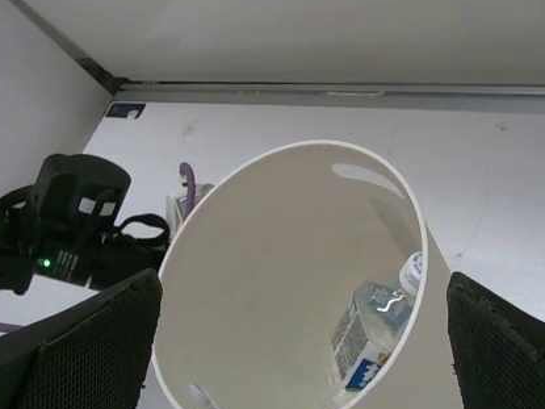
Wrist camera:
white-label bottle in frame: True.
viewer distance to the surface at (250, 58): 799 millimeters.
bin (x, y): (300, 149)
